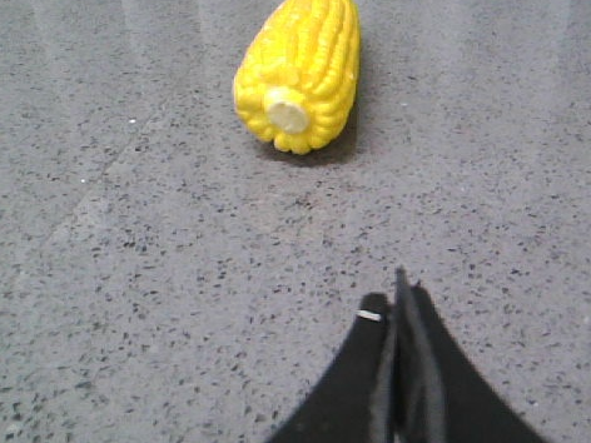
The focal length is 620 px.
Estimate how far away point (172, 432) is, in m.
0.16
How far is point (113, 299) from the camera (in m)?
0.20
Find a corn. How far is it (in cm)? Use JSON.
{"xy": [294, 86], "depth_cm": 24.9}
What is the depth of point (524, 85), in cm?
34.8
